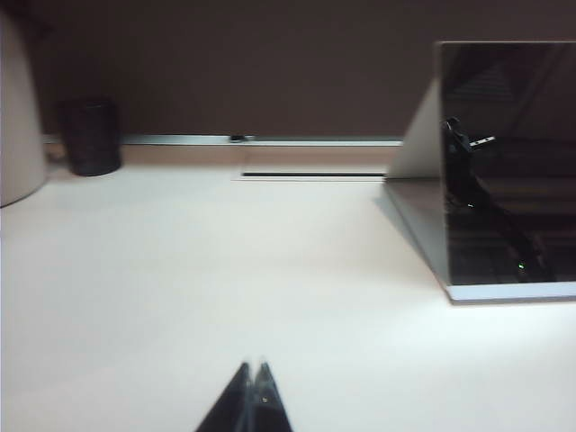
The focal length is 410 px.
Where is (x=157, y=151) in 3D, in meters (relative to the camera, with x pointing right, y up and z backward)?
(-0.226, 0.108, -0.672)

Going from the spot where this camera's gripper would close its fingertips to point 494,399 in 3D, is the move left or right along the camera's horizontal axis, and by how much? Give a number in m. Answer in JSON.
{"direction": "right", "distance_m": 0.139}

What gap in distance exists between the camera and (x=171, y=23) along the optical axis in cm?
59.6

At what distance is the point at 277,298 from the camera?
35.3cm

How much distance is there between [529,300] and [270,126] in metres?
0.467

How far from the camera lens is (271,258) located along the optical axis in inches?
15.99

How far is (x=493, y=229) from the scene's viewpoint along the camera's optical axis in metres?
0.374

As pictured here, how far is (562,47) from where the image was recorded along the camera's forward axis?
38.6 cm

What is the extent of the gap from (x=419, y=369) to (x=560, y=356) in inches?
4.18

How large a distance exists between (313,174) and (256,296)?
278mm

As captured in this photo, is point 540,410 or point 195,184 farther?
point 195,184

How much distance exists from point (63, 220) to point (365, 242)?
34.3cm

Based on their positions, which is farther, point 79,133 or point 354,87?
point 354,87

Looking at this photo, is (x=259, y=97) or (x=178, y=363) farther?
(x=259, y=97)

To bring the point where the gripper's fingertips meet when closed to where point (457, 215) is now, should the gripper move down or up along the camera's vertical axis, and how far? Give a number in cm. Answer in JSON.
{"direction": "up", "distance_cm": 3.9}

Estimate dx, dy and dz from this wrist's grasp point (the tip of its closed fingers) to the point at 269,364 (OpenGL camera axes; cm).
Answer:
(-0.9, -6.7, -19.6)

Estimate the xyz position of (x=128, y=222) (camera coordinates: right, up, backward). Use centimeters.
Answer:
(-19.0, -0.6, -46.6)

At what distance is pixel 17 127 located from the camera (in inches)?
19.38

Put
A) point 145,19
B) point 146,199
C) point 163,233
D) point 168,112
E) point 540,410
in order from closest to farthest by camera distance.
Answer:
1. point 540,410
2. point 163,233
3. point 146,199
4. point 145,19
5. point 168,112

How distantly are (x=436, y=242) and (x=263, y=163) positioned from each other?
0.304 meters

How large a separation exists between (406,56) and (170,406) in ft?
1.870

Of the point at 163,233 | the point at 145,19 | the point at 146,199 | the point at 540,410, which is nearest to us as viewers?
the point at 540,410

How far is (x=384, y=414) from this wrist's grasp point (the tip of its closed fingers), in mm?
195

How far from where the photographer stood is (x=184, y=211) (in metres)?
0.492

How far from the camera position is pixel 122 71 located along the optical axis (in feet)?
2.076

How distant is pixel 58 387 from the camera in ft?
0.897

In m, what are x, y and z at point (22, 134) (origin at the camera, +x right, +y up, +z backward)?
(-0.333, 0.101, -0.501)
